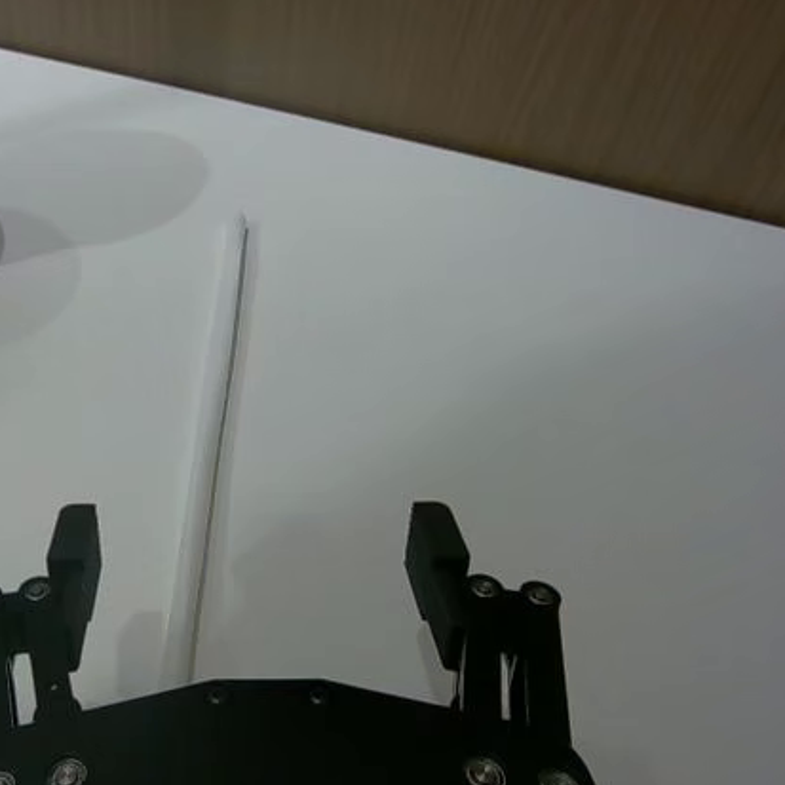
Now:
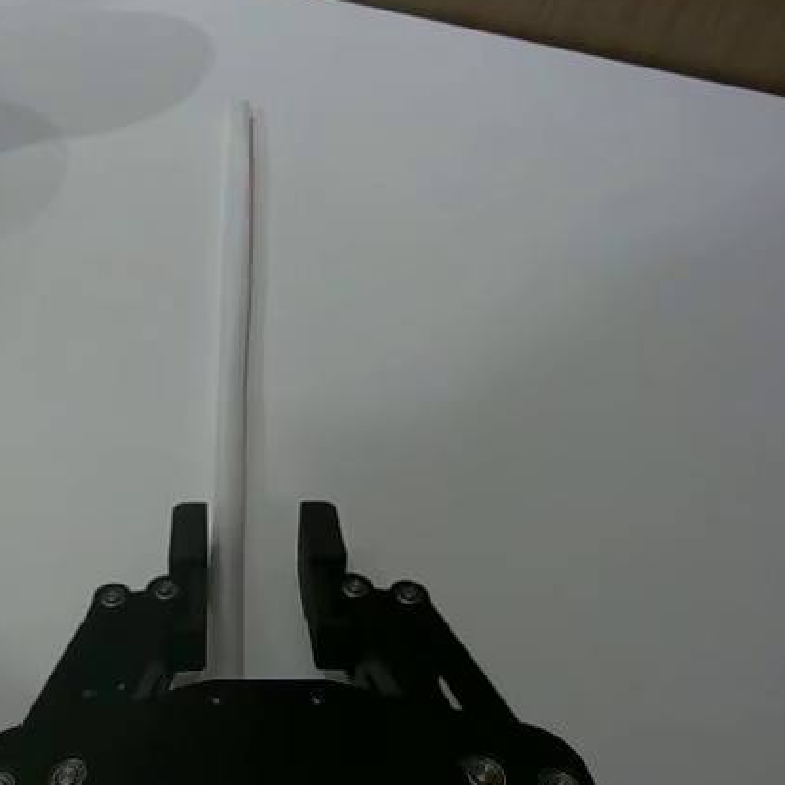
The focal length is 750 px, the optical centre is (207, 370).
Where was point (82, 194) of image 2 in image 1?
[93, 299]
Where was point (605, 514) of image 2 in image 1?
hidden
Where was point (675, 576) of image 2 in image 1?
[616, 642]
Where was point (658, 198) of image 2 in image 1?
[602, 300]
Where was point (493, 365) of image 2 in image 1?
[457, 453]
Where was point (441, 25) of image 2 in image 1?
[411, 143]
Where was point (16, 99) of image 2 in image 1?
[33, 211]
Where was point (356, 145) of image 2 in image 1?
[335, 253]
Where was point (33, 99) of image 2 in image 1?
[48, 211]
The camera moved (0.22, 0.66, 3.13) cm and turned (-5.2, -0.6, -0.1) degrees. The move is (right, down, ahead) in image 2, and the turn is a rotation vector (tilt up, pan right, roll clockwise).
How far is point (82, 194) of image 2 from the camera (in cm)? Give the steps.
Match in image 1: (93, 299)
Lens distortion: small
With the camera's turn undone = (93, 299) rotated by (5.2, 0.6, 0.1) degrees = (100, 230)
Parallax in y = 230 - 194 = 36 px
Pixels from centre = 230 - 370 = -140 px
Depth = (focal length · move down - pixels from centre · move ahead) / parallax = (750 · 0.66 - (-140) · 3.13) / 36 = (495 - (-438.2)) / 36 = 933.2 / 36 = 25.9 cm
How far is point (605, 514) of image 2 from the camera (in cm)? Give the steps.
Match in image 1: hidden, so can't triangulate
Depth ≈ 19.4 cm
